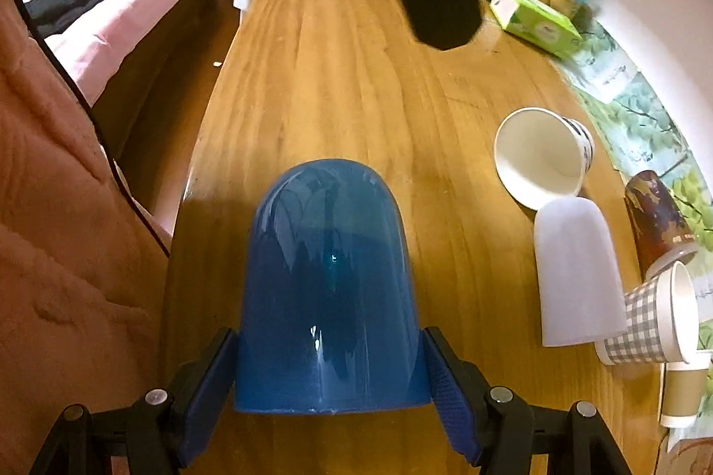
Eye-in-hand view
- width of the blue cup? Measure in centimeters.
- 6.0 cm.
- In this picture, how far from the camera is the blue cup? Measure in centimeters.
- 9.2 cm.
